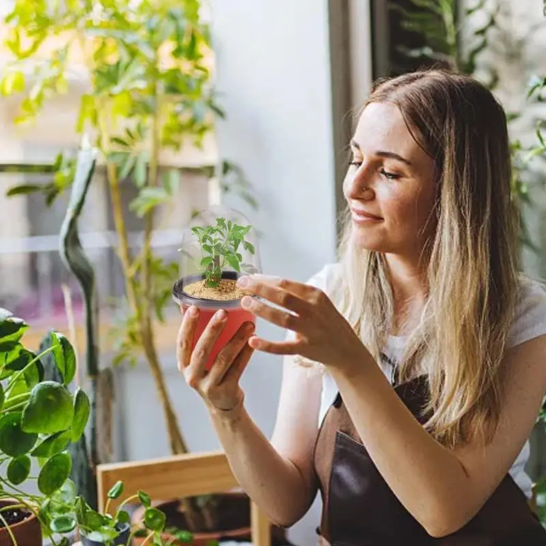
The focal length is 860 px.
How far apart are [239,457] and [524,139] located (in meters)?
1.02

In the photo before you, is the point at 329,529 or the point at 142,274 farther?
the point at 142,274

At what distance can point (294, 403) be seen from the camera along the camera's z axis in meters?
1.44

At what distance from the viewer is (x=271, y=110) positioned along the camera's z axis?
6.29ft

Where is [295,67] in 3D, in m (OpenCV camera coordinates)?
(0.05, -0.44, 1.86)

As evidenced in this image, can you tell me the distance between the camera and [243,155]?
200 cm

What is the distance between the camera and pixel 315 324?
0.94 meters

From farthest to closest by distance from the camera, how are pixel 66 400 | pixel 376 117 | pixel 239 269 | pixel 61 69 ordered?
pixel 61 69, pixel 376 117, pixel 239 269, pixel 66 400

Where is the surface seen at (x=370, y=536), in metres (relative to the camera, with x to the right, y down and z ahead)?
(0.15, 0.40, 1.32)

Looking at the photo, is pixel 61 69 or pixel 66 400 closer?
pixel 66 400

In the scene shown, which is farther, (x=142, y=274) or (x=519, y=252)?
(x=142, y=274)

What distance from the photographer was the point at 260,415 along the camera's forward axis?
2027 mm

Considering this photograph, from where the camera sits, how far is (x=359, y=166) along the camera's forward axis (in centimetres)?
123

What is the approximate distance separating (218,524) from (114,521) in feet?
3.23

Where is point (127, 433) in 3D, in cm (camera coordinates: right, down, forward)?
(-37, 41, 219)

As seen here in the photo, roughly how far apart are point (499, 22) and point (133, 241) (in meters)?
1.01

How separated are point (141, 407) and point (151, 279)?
360 mm

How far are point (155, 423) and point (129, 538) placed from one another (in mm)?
1250

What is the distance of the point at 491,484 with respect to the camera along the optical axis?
3.97ft

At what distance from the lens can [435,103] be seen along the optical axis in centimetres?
123

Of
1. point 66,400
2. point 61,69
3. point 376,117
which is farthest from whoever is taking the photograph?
point 61,69

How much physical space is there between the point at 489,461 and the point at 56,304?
3.83 ft

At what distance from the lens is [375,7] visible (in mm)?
1858
